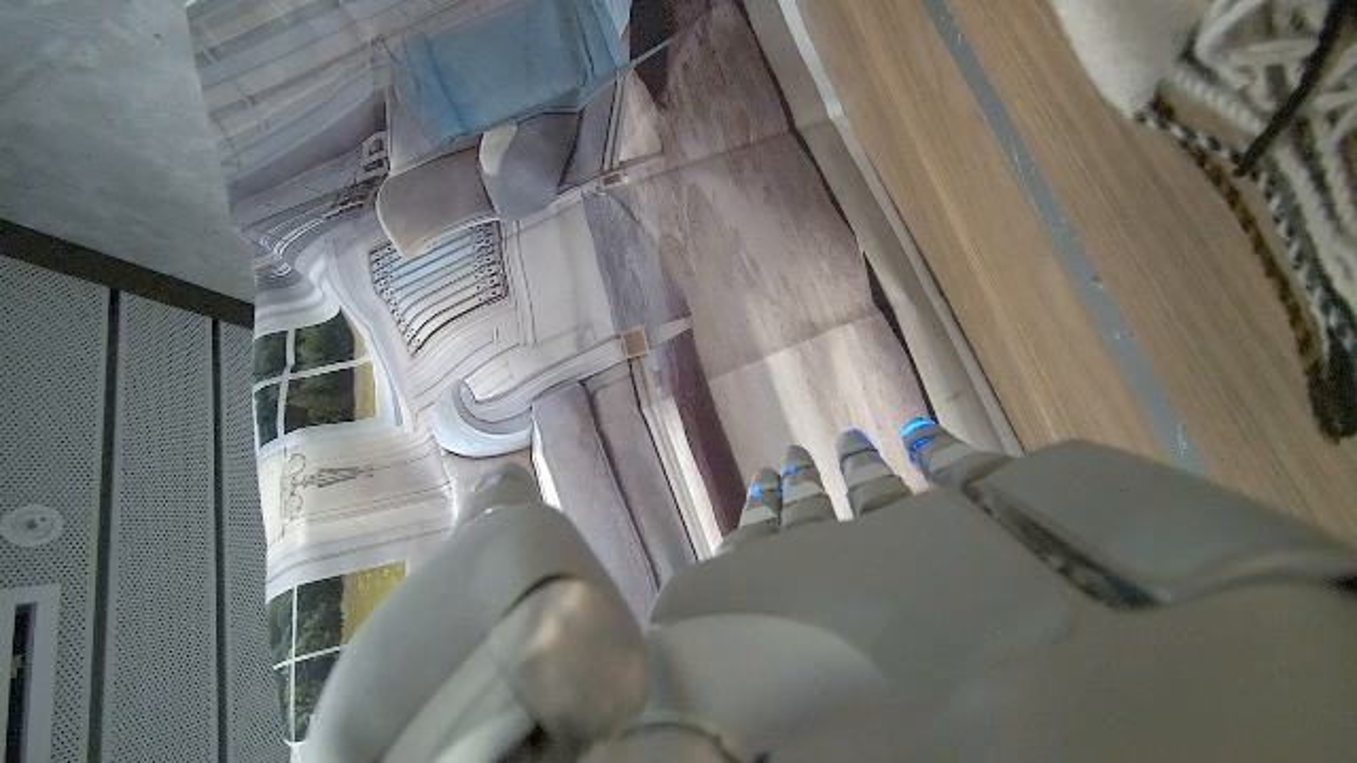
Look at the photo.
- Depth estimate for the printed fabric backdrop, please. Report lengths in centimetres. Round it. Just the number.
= 58
